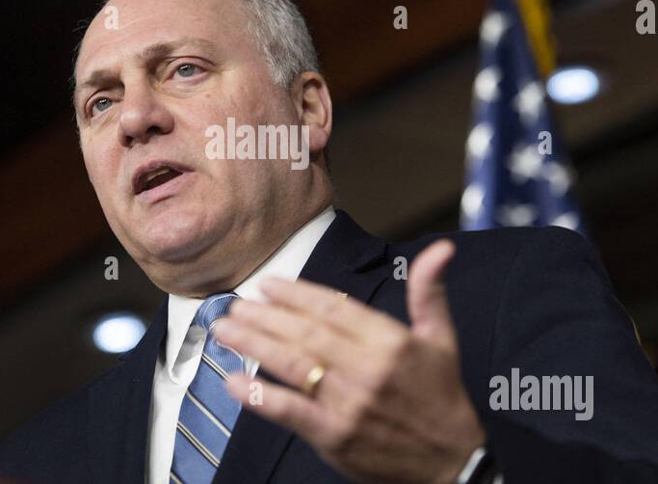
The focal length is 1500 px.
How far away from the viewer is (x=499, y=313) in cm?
157

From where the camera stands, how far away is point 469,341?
156 cm

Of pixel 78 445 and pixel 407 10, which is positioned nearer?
pixel 78 445

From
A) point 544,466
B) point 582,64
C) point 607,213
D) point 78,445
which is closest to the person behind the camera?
point 544,466

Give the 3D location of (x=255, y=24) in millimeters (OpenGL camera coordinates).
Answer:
(-102, 304, -2088)

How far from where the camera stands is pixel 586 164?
655 cm

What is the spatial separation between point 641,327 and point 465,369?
629 centimetres

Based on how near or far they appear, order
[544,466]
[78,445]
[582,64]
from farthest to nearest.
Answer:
1. [582,64]
2. [78,445]
3. [544,466]

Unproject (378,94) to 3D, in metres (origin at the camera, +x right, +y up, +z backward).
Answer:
(0.15, 0.46, -4.66)

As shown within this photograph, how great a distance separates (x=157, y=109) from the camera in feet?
6.14

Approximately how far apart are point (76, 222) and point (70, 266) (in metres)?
0.17

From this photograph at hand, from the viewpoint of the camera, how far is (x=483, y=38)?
4.05 meters

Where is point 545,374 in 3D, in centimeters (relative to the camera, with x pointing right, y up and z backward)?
(21, -13, -147)

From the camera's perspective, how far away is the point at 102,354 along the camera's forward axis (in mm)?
5800

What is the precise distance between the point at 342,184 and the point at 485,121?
1.60 m

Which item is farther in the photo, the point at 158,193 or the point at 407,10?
the point at 407,10

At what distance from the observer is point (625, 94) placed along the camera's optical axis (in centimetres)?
466

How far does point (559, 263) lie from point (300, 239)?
407 mm

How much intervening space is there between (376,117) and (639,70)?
0.81 m

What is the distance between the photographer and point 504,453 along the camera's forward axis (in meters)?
1.13

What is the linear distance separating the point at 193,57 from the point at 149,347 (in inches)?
15.8

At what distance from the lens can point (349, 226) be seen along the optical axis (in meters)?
1.89

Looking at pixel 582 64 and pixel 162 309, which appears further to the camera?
pixel 582 64
